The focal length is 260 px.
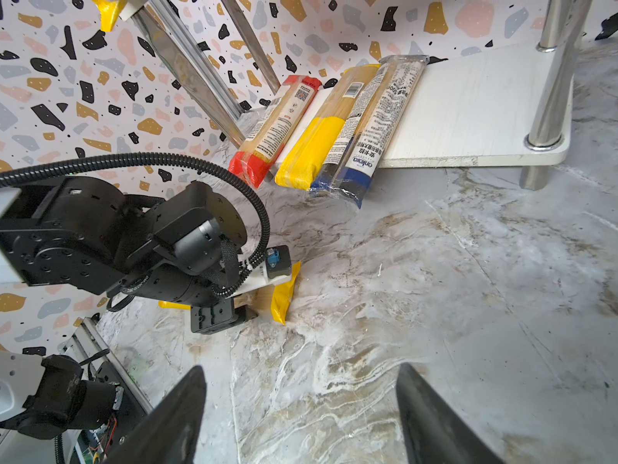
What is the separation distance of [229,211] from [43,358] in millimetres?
366

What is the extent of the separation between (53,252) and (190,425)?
0.599 feet

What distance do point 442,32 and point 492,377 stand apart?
1.769 feet

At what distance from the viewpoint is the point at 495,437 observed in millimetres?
230

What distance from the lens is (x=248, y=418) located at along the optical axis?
0.34 meters

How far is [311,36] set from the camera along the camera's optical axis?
0.60 m

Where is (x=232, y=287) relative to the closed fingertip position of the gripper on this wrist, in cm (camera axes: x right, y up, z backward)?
(-8.6, -1.1, -20.8)

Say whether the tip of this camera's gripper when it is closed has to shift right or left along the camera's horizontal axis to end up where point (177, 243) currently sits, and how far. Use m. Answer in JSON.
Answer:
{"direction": "left", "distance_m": 0.115}

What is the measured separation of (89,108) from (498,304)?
87.3cm

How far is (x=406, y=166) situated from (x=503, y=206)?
12.4cm

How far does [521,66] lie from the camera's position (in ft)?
1.13

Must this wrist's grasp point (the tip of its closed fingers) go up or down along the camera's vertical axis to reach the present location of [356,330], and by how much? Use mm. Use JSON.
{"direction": "down", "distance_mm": 66}

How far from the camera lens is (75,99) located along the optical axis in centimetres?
58.6

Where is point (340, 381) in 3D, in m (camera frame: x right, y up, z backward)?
(0.036, -0.164, -0.308)

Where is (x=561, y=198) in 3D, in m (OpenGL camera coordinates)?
(0.285, 0.036, -0.304)

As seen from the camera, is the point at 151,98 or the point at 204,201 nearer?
the point at 204,201

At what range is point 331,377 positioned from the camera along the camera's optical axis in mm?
314

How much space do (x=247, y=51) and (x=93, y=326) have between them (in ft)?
2.52

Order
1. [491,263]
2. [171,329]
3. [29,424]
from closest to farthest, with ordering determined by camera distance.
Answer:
1. [491,263]
2. [29,424]
3. [171,329]

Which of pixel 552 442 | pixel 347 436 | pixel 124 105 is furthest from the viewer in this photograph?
pixel 124 105

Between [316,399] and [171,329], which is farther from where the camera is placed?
[171,329]

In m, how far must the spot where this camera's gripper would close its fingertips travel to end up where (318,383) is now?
0.26

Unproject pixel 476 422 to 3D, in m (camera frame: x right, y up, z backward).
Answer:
(0.150, -0.160, -0.240)

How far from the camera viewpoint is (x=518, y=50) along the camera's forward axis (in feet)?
1.18

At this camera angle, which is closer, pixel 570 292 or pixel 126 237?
pixel 126 237

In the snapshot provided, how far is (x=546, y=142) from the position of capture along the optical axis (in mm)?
270

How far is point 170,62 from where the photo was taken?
0.40m
